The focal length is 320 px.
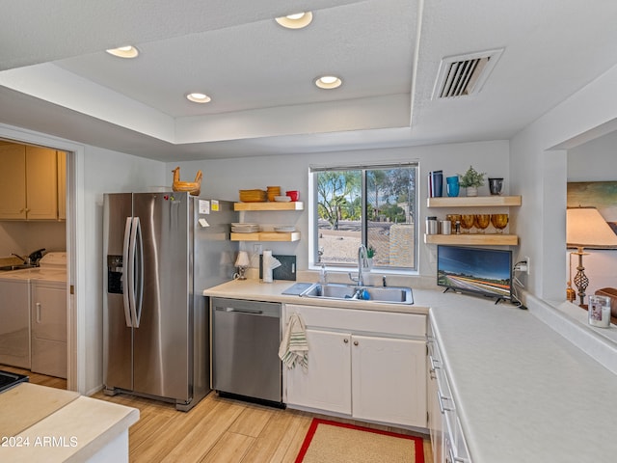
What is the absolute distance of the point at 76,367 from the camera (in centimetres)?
260

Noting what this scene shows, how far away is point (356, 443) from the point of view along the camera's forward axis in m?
2.12

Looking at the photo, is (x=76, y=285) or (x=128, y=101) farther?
(x=76, y=285)

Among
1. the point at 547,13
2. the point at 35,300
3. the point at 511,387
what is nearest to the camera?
the point at 547,13

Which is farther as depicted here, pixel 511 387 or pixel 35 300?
pixel 35 300

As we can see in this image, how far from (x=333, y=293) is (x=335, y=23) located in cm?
204

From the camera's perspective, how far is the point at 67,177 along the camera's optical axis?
2.60 m

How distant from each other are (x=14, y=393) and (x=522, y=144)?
9.56 ft

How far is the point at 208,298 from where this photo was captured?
268 centimetres

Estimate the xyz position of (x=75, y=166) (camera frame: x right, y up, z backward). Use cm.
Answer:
(-187, 52, -257)

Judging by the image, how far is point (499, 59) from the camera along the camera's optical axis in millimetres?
1210

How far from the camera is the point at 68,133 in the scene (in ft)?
7.53

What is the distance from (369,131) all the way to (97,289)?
2597 mm

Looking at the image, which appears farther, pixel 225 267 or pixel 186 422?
pixel 225 267

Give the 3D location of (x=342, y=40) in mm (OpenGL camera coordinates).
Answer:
(157, 876, -1469)

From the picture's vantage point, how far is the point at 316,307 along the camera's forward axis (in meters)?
2.36

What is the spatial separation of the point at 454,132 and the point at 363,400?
200cm

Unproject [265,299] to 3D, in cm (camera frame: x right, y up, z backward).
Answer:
(-33, -52, -245)

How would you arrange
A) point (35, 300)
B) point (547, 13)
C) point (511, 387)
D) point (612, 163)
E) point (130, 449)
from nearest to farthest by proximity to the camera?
point (547, 13) < point (511, 387) < point (130, 449) < point (612, 163) < point (35, 300)

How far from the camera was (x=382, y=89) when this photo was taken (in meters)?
2.02

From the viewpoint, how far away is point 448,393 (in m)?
1.32

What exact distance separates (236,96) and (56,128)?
49.1 inches

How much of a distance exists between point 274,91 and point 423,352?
1961 mm
